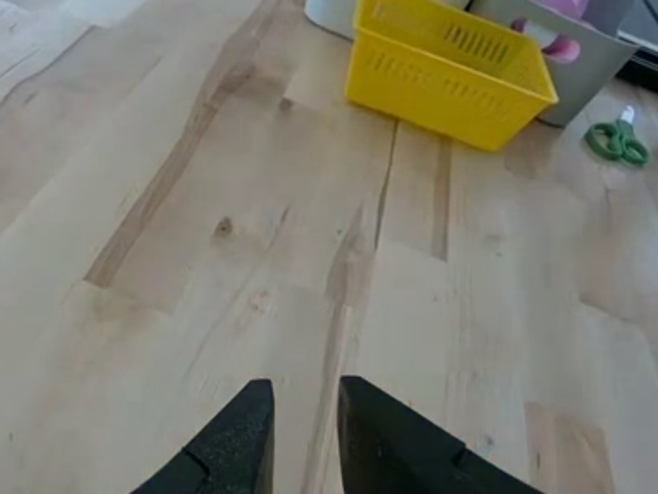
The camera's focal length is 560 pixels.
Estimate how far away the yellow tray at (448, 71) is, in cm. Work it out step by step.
Physical span ≈ 14.1 cm
Edges: (356, 37), (544, 106)
Span in the image = √((544 - 356)² + (106 - 37)²) = 200 px
Distance = focal length · physical span / span in the image = 560 · 14.1 / 200 = 39.5 cm
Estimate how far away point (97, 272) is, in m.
0.256
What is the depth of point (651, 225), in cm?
42.4
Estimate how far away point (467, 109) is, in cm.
40.1
